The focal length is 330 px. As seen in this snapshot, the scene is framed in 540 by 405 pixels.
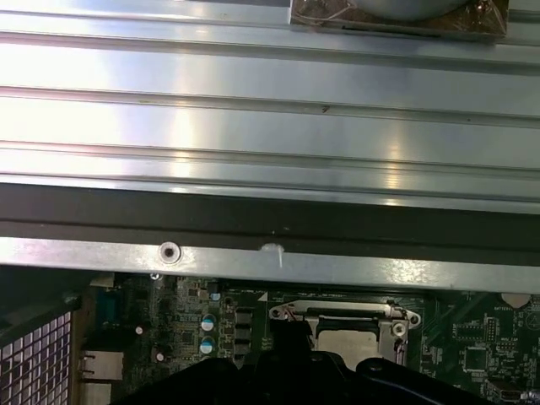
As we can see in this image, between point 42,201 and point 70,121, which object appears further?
point 70,121

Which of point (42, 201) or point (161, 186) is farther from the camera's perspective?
point (161, 186)

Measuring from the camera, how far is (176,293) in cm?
22.6

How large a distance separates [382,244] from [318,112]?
0.642 feet

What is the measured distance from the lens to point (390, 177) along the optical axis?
0.836 feet

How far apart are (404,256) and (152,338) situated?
0.202m

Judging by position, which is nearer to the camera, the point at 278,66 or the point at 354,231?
the point at 354,231

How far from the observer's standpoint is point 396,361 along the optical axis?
0.222 metres

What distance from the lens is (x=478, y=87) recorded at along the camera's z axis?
25.4 centimetres

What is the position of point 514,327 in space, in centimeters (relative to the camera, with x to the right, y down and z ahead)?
(17.1, 8.5, 23.1)

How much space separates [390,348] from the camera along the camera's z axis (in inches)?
8.75

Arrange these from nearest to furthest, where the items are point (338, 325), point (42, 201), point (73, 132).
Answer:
1. point (42, 201)
2. point (338, 325)
3. point (73, 132)

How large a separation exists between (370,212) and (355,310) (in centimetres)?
16.9

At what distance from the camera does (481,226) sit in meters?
0.076

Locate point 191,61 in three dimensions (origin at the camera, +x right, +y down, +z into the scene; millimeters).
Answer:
(-59, -110, 250)

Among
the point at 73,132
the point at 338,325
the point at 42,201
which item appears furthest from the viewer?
the point at 73,132

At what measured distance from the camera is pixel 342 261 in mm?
76

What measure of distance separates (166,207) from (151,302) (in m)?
0.175

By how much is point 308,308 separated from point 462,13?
242 millimetres

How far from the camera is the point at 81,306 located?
0.196m

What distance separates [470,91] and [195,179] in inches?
8.72

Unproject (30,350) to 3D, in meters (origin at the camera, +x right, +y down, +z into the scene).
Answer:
(-0.113, 0.068, 0.156)

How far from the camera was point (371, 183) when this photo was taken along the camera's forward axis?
25.5cm
